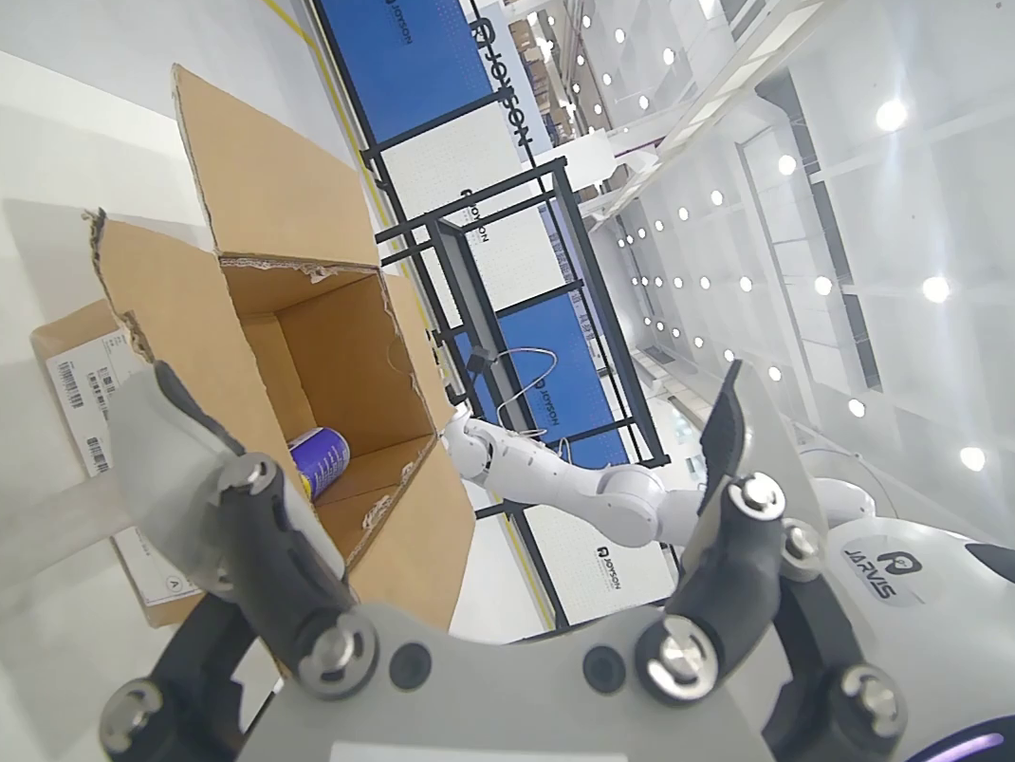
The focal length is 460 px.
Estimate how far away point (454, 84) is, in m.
3.095
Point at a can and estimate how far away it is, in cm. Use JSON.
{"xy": [322, 456], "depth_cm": 48.4}
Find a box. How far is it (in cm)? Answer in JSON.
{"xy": [325, 370], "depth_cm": 59.1}
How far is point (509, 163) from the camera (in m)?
3.171
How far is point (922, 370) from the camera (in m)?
4.131
